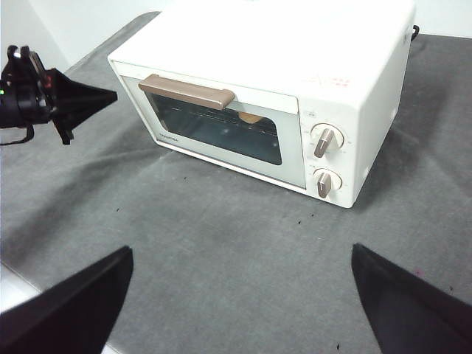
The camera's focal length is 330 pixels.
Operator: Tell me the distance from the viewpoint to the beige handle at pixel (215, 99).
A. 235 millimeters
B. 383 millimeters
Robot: B. 383 millimeters
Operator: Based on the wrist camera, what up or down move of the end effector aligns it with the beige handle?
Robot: up 16 millimeters
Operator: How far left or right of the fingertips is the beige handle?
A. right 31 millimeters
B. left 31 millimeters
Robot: B. left 31 millimeters
